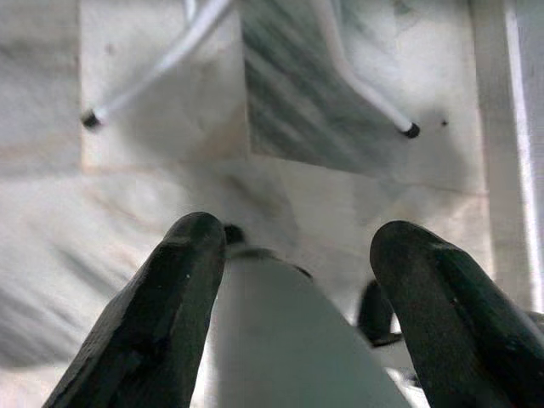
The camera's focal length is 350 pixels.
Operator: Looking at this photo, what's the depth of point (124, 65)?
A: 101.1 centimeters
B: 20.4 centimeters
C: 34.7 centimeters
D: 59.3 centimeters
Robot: D
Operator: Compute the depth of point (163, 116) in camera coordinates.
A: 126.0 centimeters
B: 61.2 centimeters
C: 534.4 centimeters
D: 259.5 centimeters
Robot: B
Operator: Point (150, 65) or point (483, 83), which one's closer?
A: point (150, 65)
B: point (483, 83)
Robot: A
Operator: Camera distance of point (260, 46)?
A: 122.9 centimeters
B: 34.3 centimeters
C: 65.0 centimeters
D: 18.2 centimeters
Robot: C
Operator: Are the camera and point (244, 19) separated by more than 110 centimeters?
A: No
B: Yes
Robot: A
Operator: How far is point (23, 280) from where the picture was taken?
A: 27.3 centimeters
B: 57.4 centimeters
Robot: B
